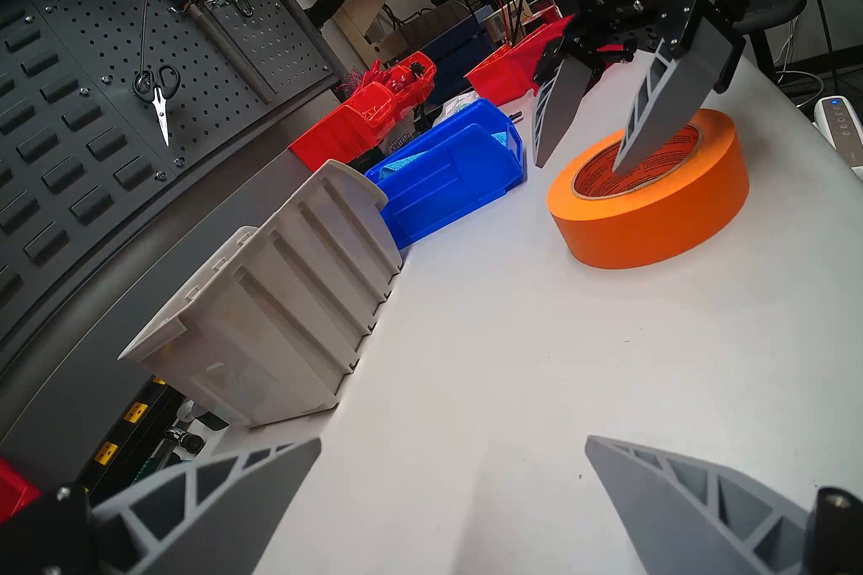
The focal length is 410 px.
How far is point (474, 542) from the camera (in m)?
0.165
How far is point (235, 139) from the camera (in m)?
0.593
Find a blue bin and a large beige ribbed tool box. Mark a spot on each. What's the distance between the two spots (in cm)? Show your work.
Blue bin: pixel (464, 167), depth ~ 39.1 cm
Large beige ribbed tool box: pixel (259, 338), depth ~ 26.1 cm
Offset in the image plane ~ 21.6 cm
Depth offset = 39.1 - 26.1 = 13.0 cm
Straight-line distance = sqrt(offset in the image plane**2 + depth offset**2) = sqrt(21.6**2 + 13.0**2) = 25.2 cm
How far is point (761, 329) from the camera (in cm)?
15.6
